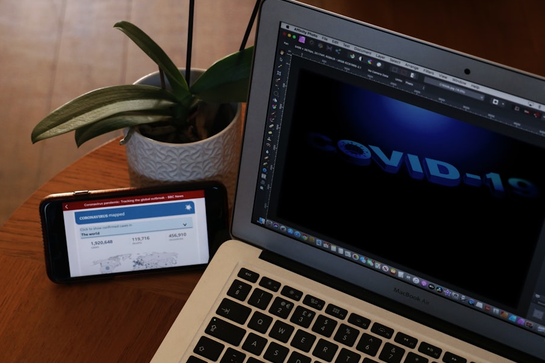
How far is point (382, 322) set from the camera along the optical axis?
77 centimetres

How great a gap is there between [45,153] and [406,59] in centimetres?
137

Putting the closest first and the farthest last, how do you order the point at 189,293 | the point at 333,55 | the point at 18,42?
the point at 333,55 < the point at 189,293 < the point at 18,42

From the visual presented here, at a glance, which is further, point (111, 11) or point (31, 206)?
point (111, 11)

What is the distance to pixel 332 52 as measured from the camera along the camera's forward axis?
2.28 ft

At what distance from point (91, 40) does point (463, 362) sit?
1633 mm

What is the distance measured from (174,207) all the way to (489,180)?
38cm

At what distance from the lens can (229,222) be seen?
2.97 feet

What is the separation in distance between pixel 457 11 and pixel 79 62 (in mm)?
1194

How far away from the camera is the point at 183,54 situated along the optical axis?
202 centimetres

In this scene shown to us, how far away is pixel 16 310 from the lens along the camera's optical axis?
0.85 metres

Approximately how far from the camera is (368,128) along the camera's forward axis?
713 mm

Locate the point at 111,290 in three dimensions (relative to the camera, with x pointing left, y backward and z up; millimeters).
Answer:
(206, -872, -139)

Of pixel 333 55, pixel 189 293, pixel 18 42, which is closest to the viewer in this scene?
pixel 333 55

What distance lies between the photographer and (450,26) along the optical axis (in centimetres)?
216

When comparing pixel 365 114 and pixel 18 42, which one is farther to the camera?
pixel 18 42

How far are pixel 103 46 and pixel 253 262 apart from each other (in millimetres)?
1415

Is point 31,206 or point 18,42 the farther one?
point 18,42

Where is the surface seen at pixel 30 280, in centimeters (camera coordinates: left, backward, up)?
(31, -88, -13)

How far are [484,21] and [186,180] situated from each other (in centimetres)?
160

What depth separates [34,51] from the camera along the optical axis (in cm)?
203

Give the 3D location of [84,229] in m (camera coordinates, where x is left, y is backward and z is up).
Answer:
(0.23, -0.85, -0.06)

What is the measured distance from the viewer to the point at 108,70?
1.99 meters
